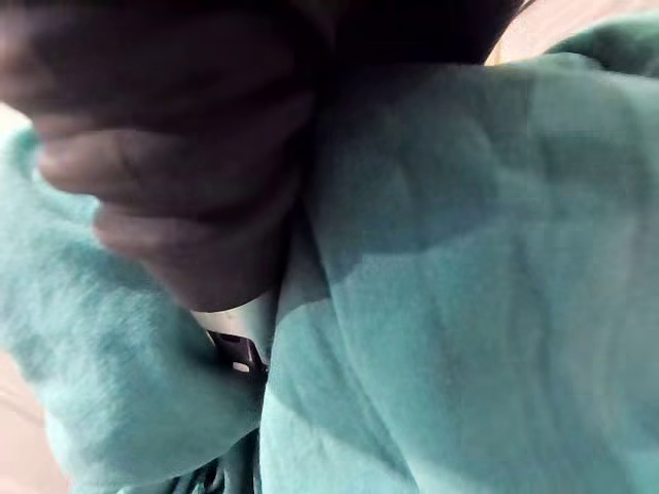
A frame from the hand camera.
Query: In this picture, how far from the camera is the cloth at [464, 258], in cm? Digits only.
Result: 6.7
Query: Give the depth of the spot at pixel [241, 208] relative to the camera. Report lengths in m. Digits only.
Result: 0.064
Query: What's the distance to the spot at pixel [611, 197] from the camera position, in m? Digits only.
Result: 0.072
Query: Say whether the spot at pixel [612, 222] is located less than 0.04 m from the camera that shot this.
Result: No
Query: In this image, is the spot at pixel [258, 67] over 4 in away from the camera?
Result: No
